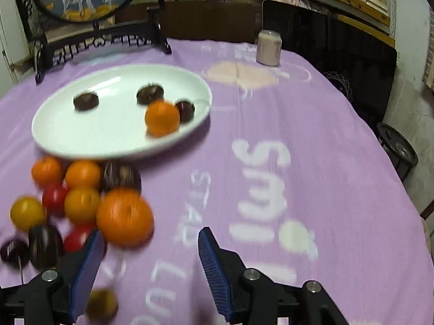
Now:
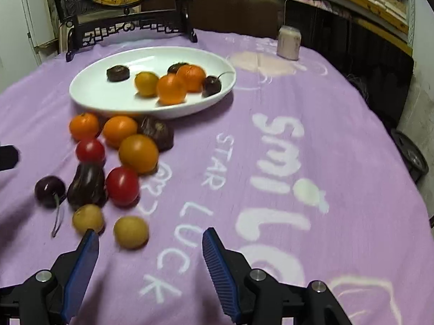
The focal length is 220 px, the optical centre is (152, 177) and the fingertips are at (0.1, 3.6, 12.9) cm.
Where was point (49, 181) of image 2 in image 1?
[11, 243]
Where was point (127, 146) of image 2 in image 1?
[88, 203]
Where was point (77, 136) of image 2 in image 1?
[40, 184]
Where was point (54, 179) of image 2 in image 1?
[16, 241]
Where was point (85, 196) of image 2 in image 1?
[47, 259]
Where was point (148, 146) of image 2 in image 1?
[110, 203]
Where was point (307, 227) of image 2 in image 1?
[293, 279]
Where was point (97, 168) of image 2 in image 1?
[53, 231]
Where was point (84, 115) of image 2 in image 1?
[45, 159]
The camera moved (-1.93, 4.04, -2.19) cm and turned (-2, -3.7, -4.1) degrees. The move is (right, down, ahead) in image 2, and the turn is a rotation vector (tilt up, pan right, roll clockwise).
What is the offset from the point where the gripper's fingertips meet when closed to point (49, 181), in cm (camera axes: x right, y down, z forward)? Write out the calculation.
Match in image 1: (11, 243)
Lens distortion: too large to triangulate
Depth by eye ≈ 18.7 cm
Right of the camera ≈ -9.5 cm
Down from the camera ≈ 0.4 cm
Offset = (right, down, depth) − fingertips = (-9.5, 0.4, 18.7) − (0.1, 3.6, 12.9) = (-9.6, -3.2, 5.8) cm
Would the fingertips close on that exact spot? no
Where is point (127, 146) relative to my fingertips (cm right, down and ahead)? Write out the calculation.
Match in image 1: (88, 203)
Lens distortion: small
Corrected for the turn = (88, 203) rotated by (2, 3.7, 4.1) degrees = (102, 191)
Shift in y = 191 − 146 = 45 px
Pixels from centre = 191 − 177 = 14 px
Depth = (focal length × move down − pixels from centre × move ahead) / shift = (220 × 4.04 − 14 × (-2.19)) / 45 = (888.8 − (-30.66)) / 45 = 919.46 / 45 = 20.4 cm
Right of the camera = (x − centre x) × depth / focal length = (127 − 152) × 20.4 / 220 = -2.3 cm
Down from the camera = (y − centre y) × depth / focal length = (146 − 177) × 20.4 / 220 = -2.9 cm
Offset = (right, down, depth) − fingertips = (-2.3, -2.9, 20.4) − (0.1, 3.6, 12.9) = (-2.4, -6.5, 7.5) cm
Would the fingertips close on that exact spot? no
